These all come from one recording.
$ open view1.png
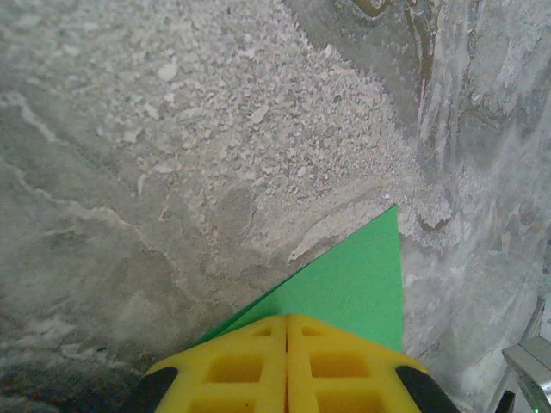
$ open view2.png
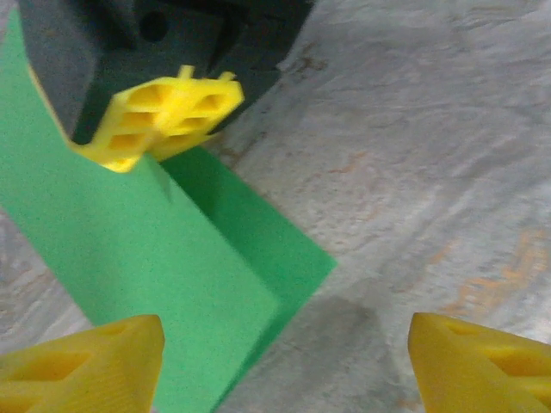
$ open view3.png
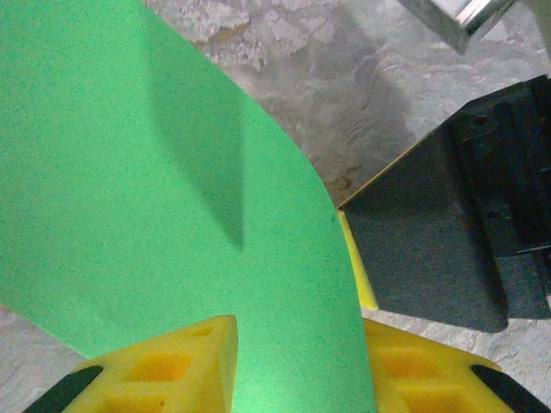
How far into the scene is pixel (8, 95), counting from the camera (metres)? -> 0.104 metres
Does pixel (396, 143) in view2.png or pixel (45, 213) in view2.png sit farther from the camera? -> pixel (45, 213) in view2.png
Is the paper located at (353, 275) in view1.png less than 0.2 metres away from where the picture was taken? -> yes
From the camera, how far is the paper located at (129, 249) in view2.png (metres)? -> 0.129 metres
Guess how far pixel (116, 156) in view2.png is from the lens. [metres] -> 0.103 metres
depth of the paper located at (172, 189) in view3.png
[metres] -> 0.109 metres
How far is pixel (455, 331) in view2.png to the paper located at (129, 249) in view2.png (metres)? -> 0.111 metres
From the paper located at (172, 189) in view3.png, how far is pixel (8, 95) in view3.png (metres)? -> 0.058 metres
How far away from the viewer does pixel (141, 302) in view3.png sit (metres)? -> 0.108 metres
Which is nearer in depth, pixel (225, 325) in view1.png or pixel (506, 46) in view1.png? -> pixel (225, 325) in view1.png
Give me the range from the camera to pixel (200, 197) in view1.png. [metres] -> 0.071 metres
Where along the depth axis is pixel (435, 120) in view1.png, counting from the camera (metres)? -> 0.143 metres
